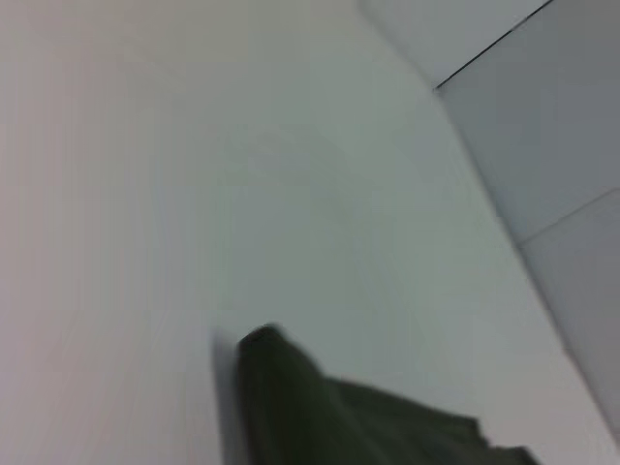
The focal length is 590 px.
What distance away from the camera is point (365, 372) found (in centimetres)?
35.5

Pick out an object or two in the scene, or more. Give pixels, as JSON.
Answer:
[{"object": "shirt", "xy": [291, 397]}]

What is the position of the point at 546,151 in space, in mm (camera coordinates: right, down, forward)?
(395, -138, 966)

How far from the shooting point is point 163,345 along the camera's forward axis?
23.9 cm

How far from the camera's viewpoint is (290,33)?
0.603m

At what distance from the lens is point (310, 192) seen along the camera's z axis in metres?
0.439

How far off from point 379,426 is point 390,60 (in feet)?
2.377

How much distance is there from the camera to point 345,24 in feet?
2.682

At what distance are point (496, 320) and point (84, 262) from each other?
0.507 metres

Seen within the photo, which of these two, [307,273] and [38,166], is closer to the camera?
[38,166]

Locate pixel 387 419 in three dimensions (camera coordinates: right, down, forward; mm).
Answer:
(48, 106, 342)

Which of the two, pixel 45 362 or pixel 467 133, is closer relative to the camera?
pixel 45 362

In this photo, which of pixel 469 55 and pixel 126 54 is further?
pixel 469 55

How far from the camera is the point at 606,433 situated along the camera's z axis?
29.47 inches

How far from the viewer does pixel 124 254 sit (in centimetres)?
25.1

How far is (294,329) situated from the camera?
31.9 centimetres

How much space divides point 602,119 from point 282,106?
0.652 meters

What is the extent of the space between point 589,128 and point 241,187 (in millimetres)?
760
